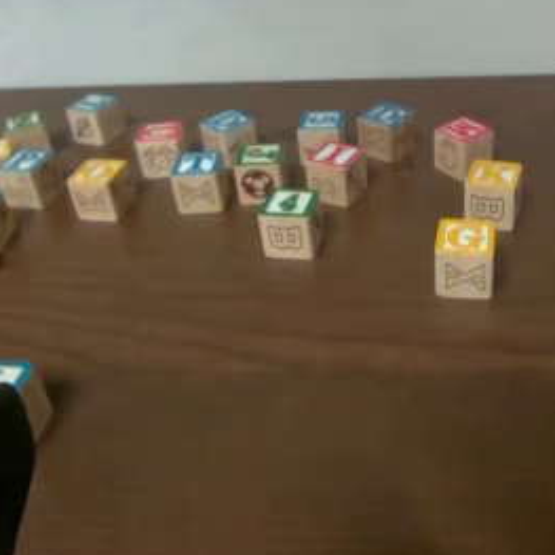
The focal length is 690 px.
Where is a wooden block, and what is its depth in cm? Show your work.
Location: (467, 237)
Endpoints: (466, 220), (466, 298)
Apparent size = 298 - 220 = 78 px
True size ≈ 4.1 cm
Distance from the camera = focal length * true size / apparent size = 690 * 4.1 / 78 = 36.3 cm
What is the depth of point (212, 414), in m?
0.31
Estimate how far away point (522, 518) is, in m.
0.26
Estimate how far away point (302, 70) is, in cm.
63.3
